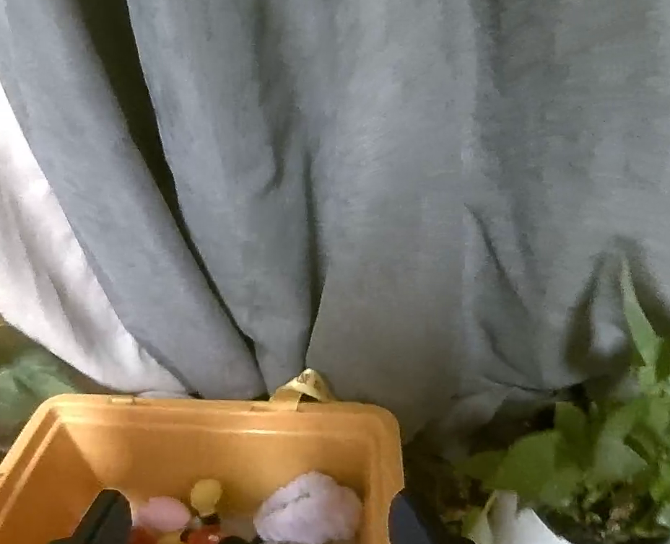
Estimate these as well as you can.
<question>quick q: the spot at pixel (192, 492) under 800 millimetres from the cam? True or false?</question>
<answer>True</answer>
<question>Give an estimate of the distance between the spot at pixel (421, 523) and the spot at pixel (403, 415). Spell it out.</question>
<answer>Two hundred fifty-nine millimetres</answer>
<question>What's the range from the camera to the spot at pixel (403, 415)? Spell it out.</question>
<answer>Three hundred thirty-seven millimetres</answer>
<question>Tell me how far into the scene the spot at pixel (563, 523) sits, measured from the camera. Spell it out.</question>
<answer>Two hundred eight millimetres</answer>
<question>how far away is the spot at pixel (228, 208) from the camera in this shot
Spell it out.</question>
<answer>Two hundred eighty-three millimetres</answer>
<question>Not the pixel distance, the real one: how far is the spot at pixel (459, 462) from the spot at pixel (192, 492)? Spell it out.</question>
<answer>Two hundred sixty-one millimetres</answer>
